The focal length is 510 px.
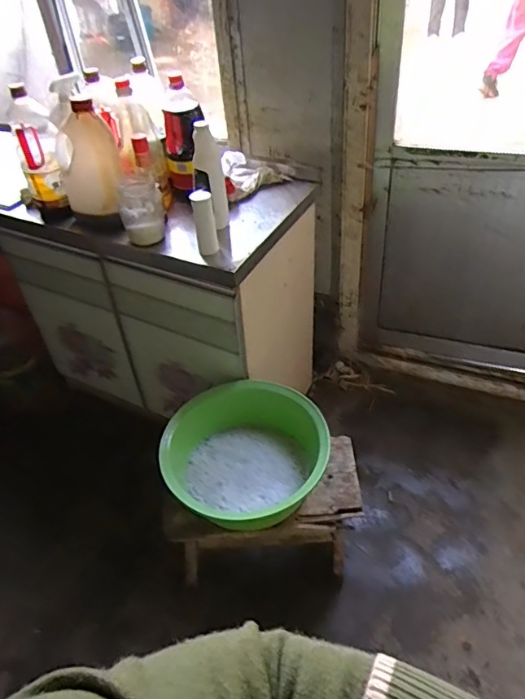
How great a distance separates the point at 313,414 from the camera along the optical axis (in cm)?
119.1

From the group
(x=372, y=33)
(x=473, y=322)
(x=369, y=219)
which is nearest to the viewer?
(x=372, y=33)

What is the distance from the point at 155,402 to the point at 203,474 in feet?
1.403

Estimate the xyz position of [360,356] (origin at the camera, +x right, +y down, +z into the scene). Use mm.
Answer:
(342, 25, 1776)

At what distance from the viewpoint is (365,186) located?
1384mm

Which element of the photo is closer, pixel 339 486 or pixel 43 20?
pixel 339 486

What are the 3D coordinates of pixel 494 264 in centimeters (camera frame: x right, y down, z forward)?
(67.1, -24.5, 148.2)

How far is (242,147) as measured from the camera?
1.410m

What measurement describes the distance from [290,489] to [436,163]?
0.908 meters

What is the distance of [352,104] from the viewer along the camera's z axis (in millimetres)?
1238

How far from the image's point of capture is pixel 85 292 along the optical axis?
1417 mm

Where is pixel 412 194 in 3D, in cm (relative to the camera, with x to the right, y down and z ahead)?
(41.3, -42.9, 140.9)

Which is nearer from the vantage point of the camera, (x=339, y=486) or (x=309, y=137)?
(x=339, y=486)

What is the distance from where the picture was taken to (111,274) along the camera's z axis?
1287 millimetres

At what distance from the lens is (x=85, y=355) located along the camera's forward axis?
65.83 inches

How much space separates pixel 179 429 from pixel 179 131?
69.2 centimetres

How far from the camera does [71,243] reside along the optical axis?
4.230 ft

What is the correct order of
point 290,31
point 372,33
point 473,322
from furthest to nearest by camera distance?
point 473,322 → point 290,31 → point 372,33

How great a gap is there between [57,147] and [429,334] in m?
1.239

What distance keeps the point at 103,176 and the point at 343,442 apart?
0.838 metres

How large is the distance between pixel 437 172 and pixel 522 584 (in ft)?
3.479

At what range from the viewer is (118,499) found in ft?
5.076
